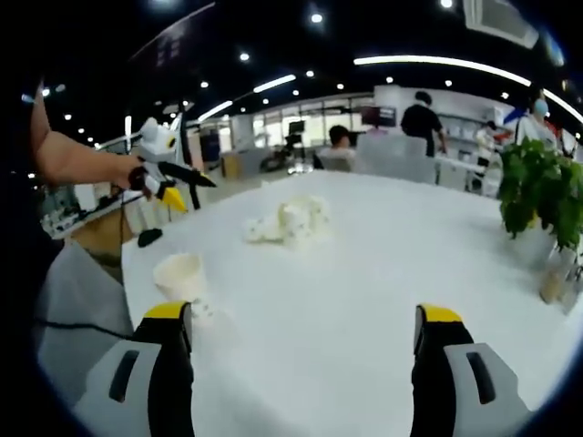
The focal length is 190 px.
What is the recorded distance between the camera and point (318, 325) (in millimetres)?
226

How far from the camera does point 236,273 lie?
1.107 feet

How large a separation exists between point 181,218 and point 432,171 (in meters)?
1.22

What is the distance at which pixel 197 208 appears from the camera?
831mm

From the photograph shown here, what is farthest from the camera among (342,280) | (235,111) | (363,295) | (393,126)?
(235,111)

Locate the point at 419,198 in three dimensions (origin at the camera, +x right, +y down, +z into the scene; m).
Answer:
(0.475, -0.094, 0.667)

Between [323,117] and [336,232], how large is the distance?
224.34 inches

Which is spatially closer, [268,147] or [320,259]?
[320,259]

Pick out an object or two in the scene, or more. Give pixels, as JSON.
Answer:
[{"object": "potted plant", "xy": [538, 196]}]

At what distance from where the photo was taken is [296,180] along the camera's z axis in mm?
1022

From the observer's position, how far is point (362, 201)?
65.6 cm

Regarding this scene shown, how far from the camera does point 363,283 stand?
292 mm

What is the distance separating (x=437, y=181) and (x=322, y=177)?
2.02m

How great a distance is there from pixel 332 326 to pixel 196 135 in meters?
6.55

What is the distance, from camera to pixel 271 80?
12.625 ft

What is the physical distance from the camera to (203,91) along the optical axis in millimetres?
3624

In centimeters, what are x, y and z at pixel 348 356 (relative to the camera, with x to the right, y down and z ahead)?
(5.5, 15.6, 17.9)

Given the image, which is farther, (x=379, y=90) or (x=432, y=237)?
(x=379, y=90)
